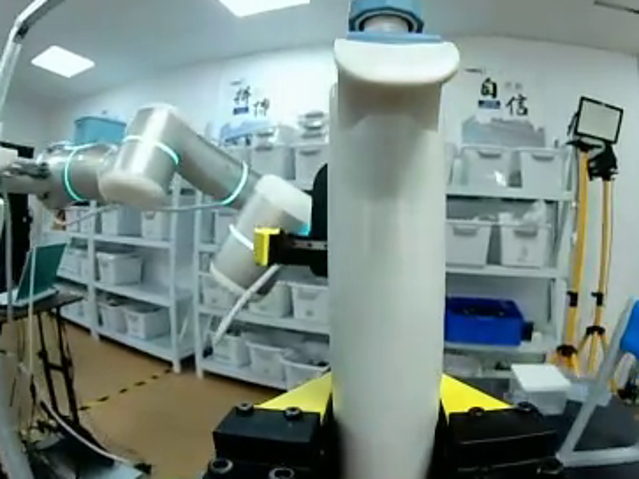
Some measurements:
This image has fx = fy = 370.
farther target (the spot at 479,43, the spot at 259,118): the spot at 259,118
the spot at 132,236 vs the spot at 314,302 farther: the spot at 132,236
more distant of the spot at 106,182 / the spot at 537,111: the spot at 537,111
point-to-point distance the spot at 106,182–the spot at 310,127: 1.73 metres
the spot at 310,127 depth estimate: 2.19 metres
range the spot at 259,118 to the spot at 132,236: 1.42 metres
